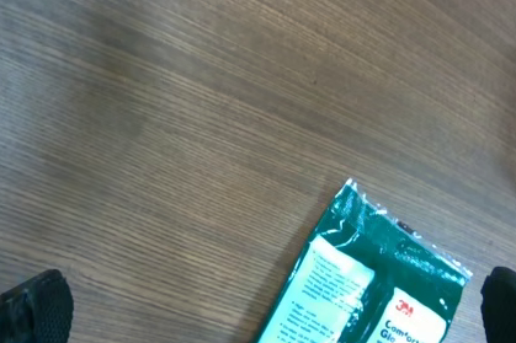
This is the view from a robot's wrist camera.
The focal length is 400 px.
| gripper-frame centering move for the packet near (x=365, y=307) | 2.3 inches right, then 5.7 inches down. |
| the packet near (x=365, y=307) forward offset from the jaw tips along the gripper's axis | 5.0 inches. |
